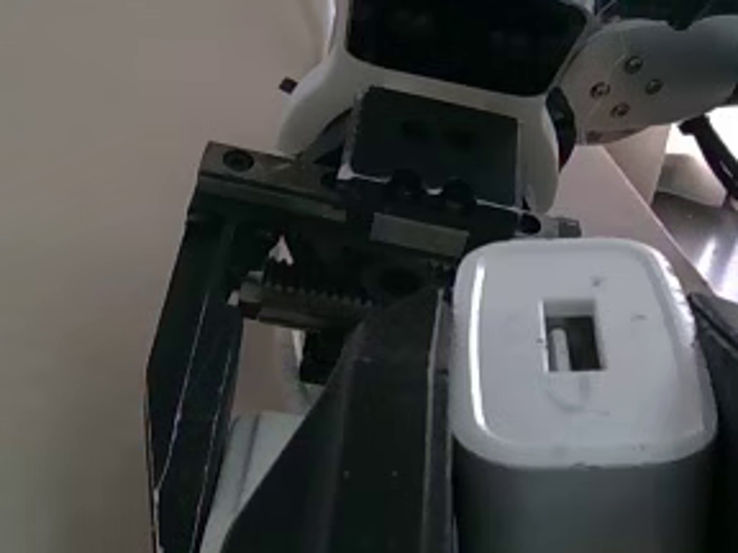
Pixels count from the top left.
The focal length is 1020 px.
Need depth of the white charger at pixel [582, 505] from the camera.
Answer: 3.1 in
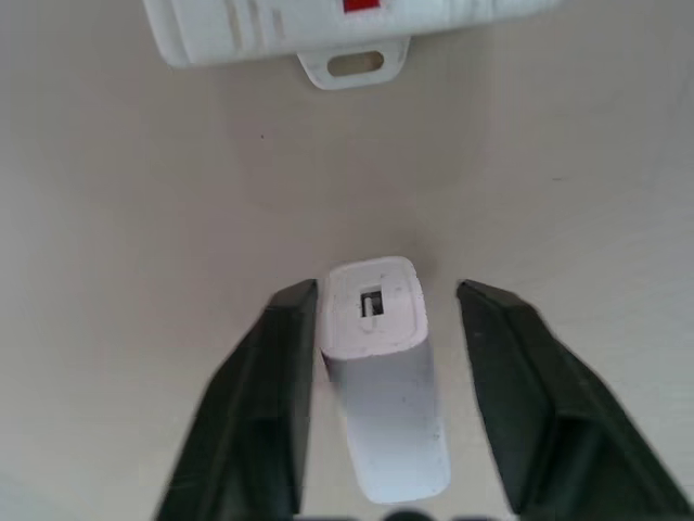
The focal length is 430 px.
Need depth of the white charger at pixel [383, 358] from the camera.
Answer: 3.4 in
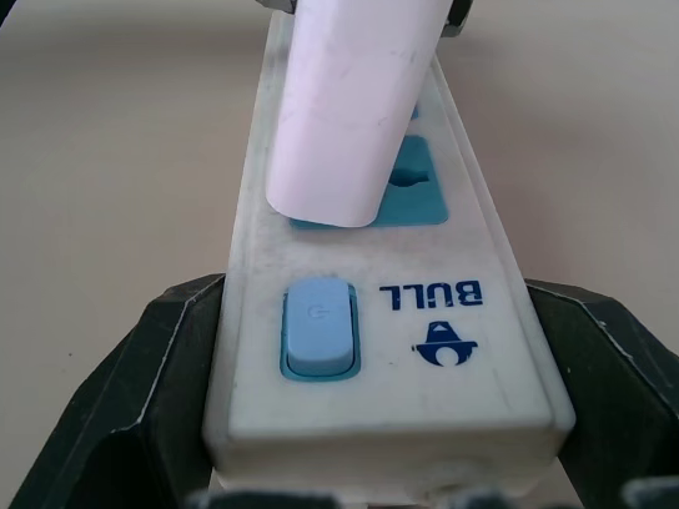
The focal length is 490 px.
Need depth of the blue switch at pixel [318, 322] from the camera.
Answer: 3.2 in
